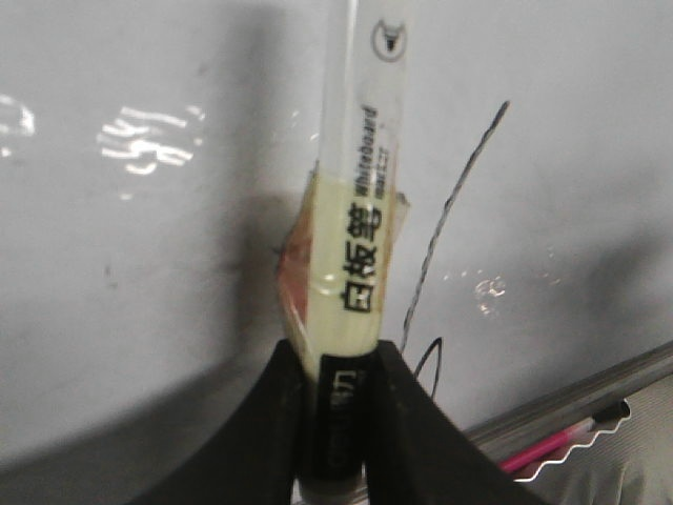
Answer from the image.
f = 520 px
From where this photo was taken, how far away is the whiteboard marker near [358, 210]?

~9.1 cm

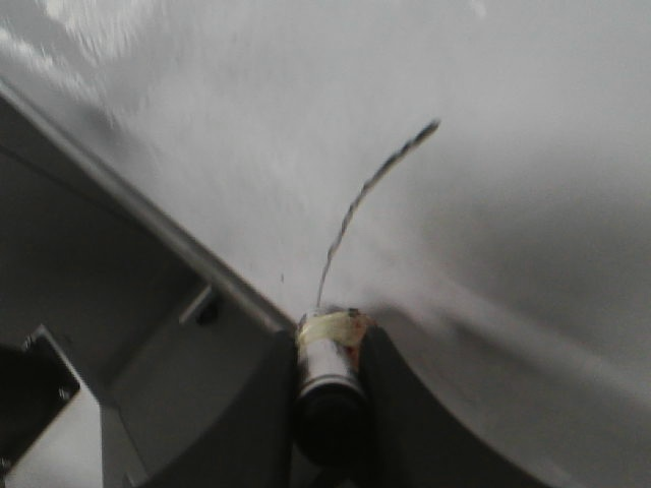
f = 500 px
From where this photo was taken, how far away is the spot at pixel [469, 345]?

~17.1 cm

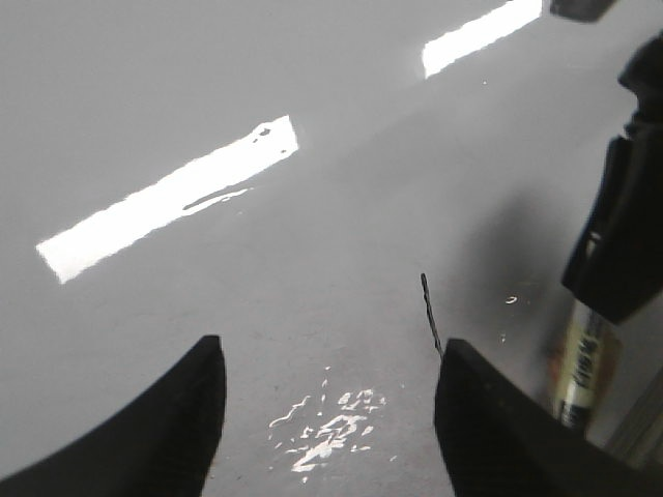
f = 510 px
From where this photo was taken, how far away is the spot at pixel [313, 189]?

~27.3 cm

